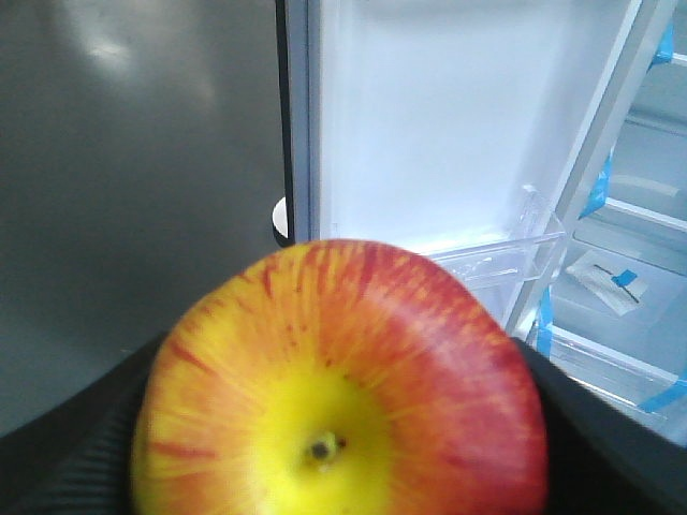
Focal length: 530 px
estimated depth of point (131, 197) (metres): 1.85
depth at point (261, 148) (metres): 2.09
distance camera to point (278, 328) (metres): 0.09
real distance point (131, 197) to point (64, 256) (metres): 0.31
